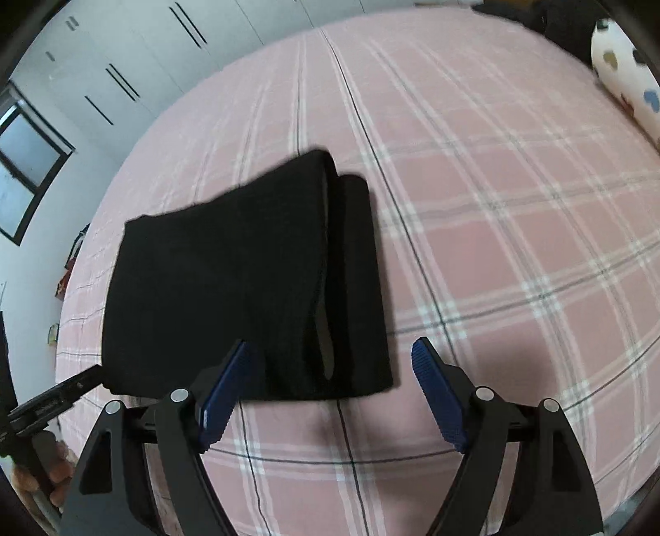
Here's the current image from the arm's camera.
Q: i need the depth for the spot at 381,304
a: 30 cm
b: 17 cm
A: b
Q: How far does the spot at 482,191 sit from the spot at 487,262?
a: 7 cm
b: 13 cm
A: a
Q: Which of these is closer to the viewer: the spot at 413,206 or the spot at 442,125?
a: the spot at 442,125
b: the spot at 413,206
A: b
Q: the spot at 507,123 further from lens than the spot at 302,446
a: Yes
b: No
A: a
